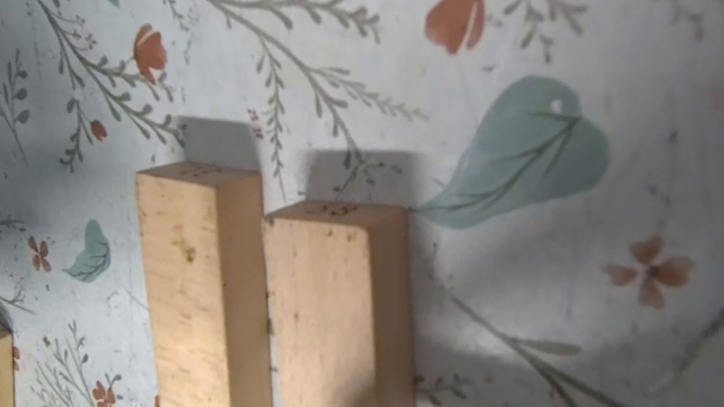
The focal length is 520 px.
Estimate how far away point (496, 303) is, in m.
0.10
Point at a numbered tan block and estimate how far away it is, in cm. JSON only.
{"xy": [332, 246], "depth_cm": 9.2}
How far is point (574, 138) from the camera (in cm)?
8.2
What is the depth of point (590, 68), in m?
0.08
